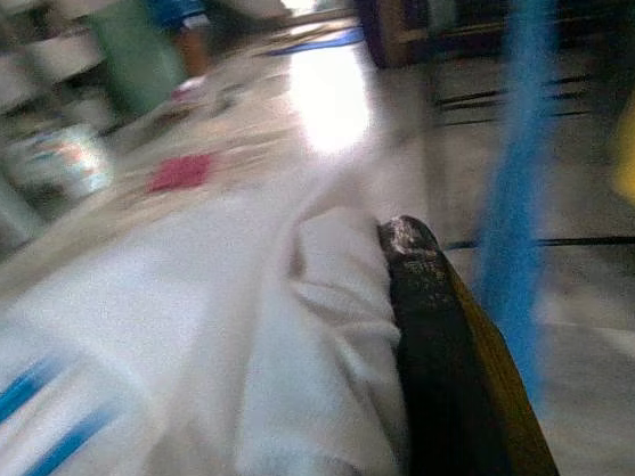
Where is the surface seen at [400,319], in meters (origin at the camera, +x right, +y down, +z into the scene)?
(0.012, 0.012, 0.067)

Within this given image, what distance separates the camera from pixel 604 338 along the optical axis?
3.018ft

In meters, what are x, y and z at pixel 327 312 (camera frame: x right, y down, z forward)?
(0.001, 0.011, 0.066)

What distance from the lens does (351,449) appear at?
71mm

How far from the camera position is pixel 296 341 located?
6.3 cm

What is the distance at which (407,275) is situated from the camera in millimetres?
71

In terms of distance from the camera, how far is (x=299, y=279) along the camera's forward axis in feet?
0.24

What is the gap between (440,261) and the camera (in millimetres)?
74

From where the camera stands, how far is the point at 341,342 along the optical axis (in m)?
0.06

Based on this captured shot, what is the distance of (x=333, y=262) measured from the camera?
0.244 feet

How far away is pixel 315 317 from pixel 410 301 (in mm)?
14

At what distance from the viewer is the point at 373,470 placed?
7.1cm

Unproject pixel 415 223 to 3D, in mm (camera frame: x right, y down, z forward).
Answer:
(20, -3, 94)

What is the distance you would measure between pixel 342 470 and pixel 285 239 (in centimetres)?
3.8
